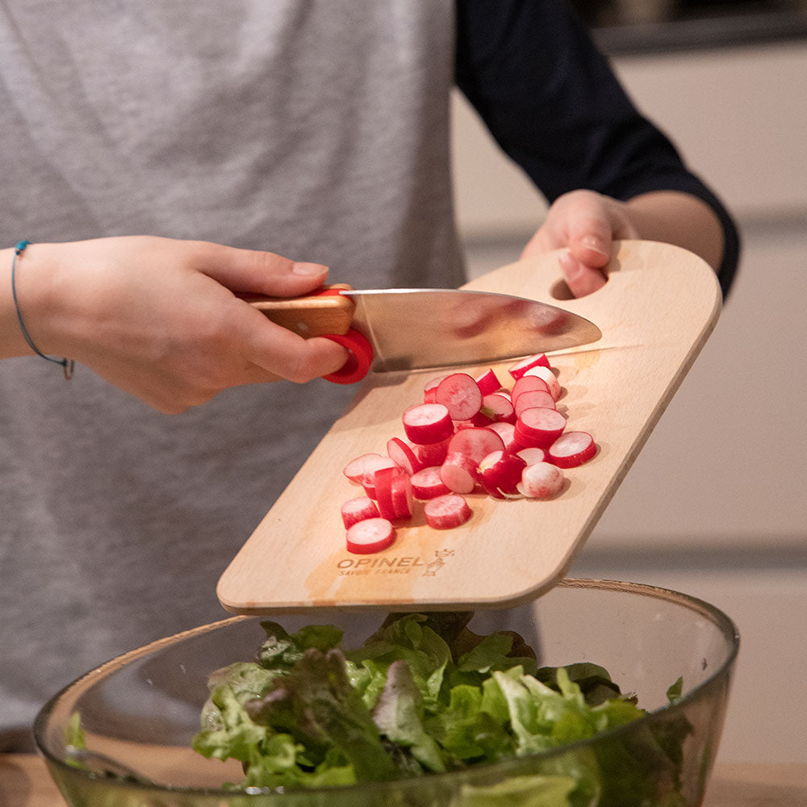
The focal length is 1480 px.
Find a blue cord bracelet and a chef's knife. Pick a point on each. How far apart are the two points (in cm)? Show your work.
Blue cord bracelet: at (19, 316), depth ≈ 71.5 cm
Chef's knife: at (432, 324), depth ≈ 73.2 cm
Offset in the image plane ≈ 20.0 cm
Depth offset = 73.2 - 71.5 = 1.7 cm
Straight-line distance = √(offset in the image plane² + depth offset²) = √(20.0² + 1.7²) = 20.1 cm
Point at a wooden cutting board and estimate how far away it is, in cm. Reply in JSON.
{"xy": [495, 532], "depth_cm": 62.0}
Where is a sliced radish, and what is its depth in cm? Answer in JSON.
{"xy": [475, 442], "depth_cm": 65.6}
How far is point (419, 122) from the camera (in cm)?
94.3
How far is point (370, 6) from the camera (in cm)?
93.7
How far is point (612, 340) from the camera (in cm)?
72.3
